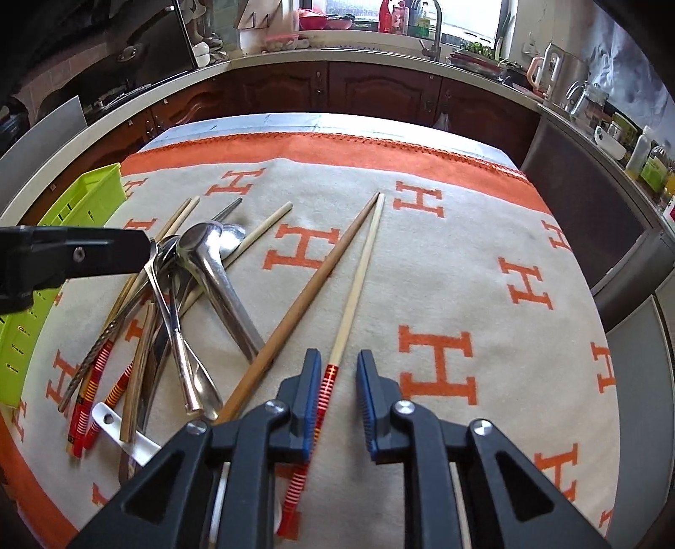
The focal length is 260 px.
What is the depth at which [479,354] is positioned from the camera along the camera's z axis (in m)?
0.132

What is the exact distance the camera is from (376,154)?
0.260 meters

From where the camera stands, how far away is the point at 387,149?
270mm

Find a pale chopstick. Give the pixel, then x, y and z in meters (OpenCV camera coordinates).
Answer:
(359, 279), at (0.013, -0.007, 0.159)

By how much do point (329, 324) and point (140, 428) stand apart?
0.126 metres

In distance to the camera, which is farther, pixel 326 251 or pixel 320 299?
pixel 326 251

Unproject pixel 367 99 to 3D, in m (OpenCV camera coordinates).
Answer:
(0.095, -0.624, 0.670)

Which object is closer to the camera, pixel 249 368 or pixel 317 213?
pixel 249 368

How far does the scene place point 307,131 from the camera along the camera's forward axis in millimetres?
305

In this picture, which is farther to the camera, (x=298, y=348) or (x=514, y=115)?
(x=514, y=115)

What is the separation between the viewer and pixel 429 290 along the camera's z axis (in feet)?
0.513

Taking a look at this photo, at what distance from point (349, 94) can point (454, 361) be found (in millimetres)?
864

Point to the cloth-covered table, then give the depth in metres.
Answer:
(464, 254), 0.177 metres

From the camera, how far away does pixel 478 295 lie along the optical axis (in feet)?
0.511

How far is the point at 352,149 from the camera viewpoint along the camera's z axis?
26.3 cm

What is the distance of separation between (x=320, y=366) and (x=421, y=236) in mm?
126

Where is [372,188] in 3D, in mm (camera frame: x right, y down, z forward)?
(30, -91, 216)

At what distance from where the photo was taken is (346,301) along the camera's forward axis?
15.0 cm

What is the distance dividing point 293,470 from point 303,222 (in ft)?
0.530
